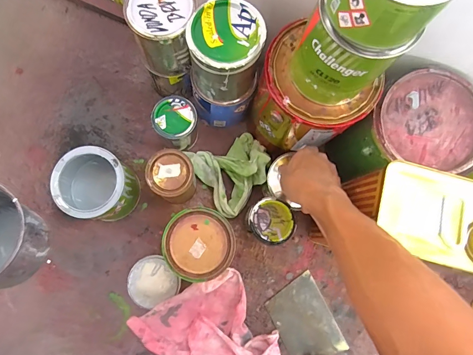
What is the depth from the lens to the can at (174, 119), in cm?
59.1
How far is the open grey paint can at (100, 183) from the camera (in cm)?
55.2
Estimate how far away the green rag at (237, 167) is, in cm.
60.0
